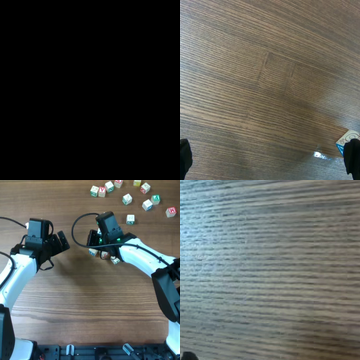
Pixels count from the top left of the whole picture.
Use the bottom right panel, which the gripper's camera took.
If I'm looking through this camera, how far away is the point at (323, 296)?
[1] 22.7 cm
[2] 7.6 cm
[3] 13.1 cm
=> [3]
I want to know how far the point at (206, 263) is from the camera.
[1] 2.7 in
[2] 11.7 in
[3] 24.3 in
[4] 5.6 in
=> [4]
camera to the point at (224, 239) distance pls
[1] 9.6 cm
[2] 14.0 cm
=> [2]
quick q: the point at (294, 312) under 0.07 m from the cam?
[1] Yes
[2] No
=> [2]
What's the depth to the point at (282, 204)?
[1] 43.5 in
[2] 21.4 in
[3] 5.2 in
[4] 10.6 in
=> [3]
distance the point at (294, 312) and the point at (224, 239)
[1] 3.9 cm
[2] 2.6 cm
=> [1]
